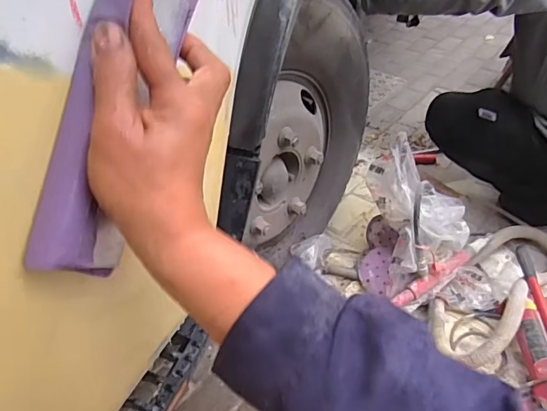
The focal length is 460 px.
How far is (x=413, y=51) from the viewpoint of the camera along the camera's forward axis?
2390 mm

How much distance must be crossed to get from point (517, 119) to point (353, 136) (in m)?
0.43

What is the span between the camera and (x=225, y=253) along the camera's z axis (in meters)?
0.29

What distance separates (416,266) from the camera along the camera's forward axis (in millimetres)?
1091

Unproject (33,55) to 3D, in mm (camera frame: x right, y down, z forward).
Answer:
(-138, -86, 264)

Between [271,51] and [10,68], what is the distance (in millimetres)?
338

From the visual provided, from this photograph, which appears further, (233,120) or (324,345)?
(233,120)

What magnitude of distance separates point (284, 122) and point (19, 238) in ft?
2.17

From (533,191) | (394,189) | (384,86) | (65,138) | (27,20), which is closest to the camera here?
(27,20)

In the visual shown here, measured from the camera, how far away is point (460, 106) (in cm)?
127.7

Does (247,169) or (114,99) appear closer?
(114,99)

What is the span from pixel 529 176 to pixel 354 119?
1.709 ft

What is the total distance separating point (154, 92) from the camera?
29.0 centimetres

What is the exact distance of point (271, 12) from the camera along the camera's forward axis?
0.54 metres

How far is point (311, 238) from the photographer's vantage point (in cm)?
117.4

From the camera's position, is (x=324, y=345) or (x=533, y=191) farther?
(x=533, y=191)

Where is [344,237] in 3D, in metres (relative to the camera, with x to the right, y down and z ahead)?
(0.210, 0.095, 1.367)

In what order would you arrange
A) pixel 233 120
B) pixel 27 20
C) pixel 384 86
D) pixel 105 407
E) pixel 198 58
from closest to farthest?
pixel 27 20 < pixel 198 58 < pixel 105 407 < pixel 233 120 < pixel 384 86

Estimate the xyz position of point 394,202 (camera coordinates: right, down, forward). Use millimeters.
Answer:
(300, -8, 1143)

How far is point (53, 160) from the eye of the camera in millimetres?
291

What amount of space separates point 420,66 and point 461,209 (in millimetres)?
1382

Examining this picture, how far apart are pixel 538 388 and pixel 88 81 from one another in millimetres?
1043

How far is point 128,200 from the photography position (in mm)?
272
